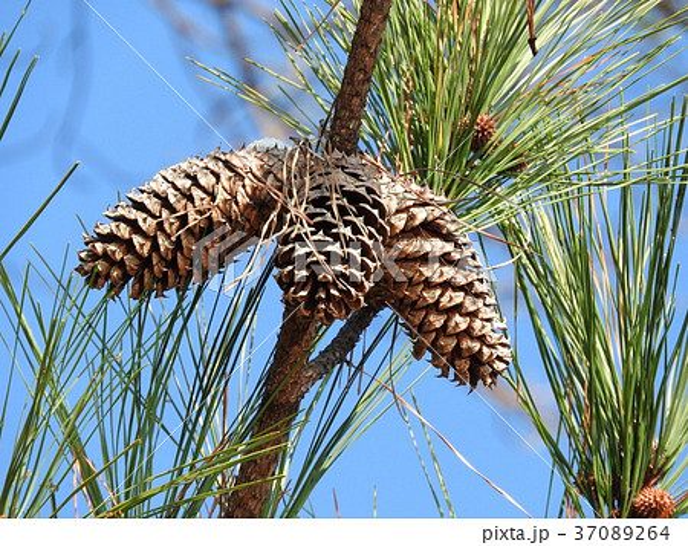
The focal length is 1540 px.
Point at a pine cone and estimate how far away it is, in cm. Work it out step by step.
Pixel: (441, 288)
Opposite edges: (395, 184), (488, 386)
Span in the image = √((488 - 395)² + (386 - 184)²) = 222 px
Actual span ≈ 13.5 cm
Distance from the camera = focal length × actual span / span in the image = 1540 × 13.5 / 222 = 93.6 cm
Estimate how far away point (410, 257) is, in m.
0.926
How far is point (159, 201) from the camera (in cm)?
91.6
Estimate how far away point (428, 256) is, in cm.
92.4
